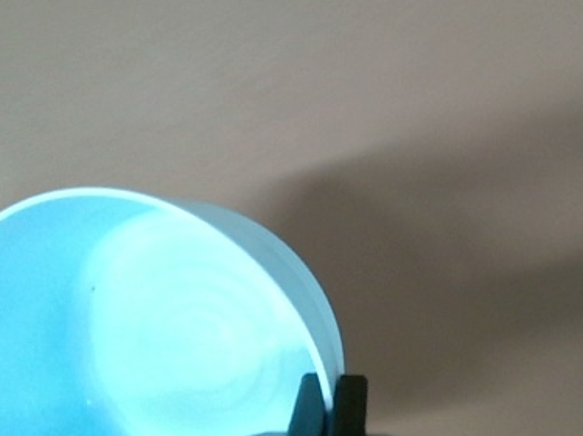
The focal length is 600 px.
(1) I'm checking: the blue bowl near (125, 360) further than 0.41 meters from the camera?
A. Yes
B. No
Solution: B. No
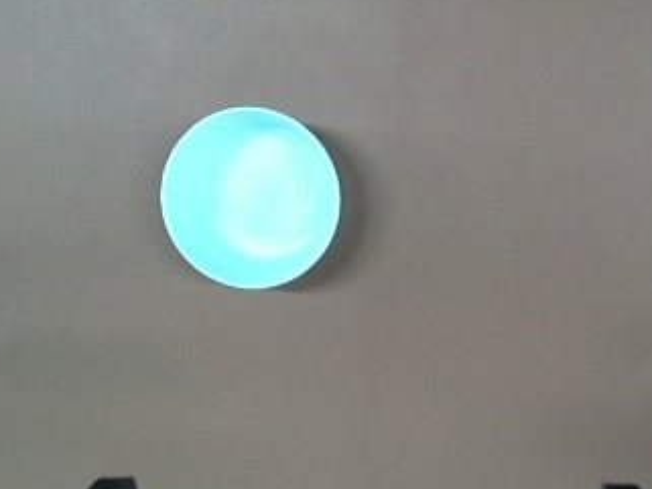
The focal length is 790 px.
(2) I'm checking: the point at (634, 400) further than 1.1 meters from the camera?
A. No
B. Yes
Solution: A. No
